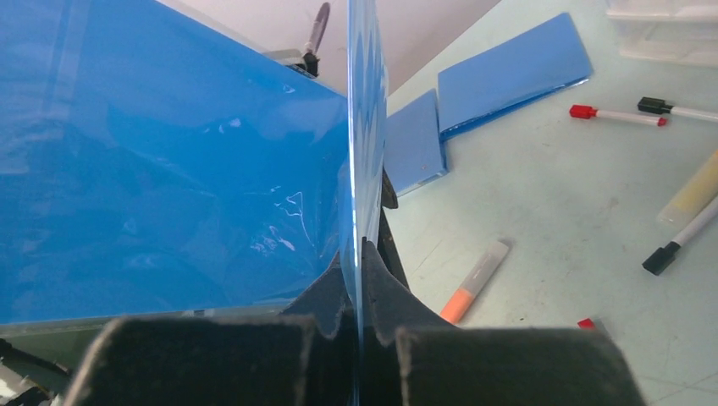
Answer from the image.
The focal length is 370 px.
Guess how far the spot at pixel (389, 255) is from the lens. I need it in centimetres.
Depth: 60.2 centimetres.
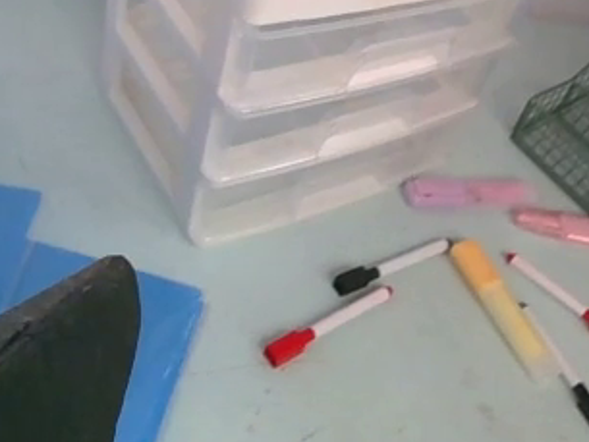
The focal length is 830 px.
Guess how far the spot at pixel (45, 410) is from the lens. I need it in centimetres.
Depth: 11.4 centimetres.
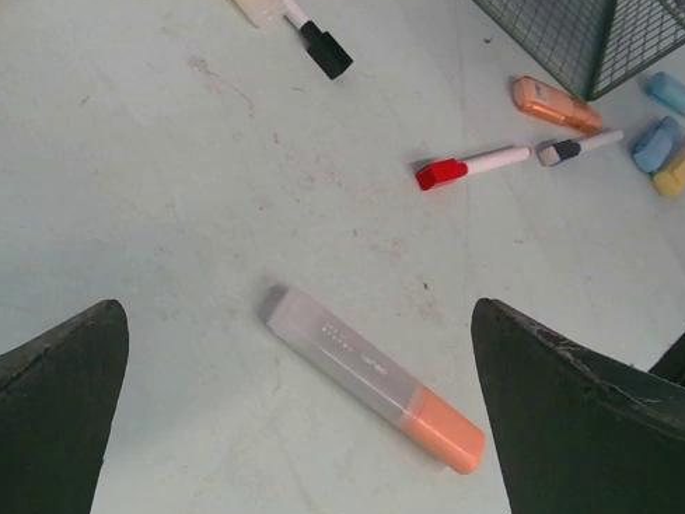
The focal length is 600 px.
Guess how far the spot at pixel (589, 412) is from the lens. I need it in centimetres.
Depth: 9.1 centimetres.
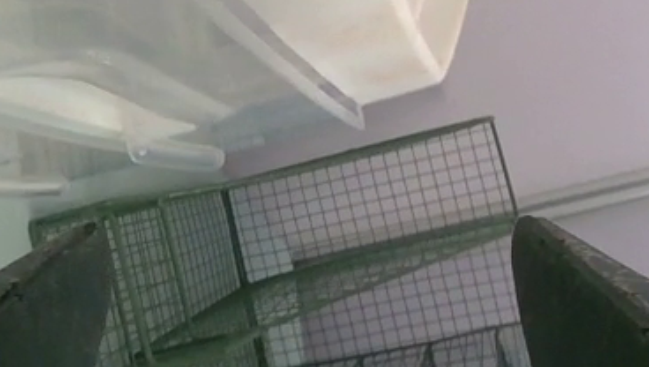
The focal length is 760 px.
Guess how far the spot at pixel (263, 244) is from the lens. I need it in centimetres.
Depth: 74.2 centimetres.
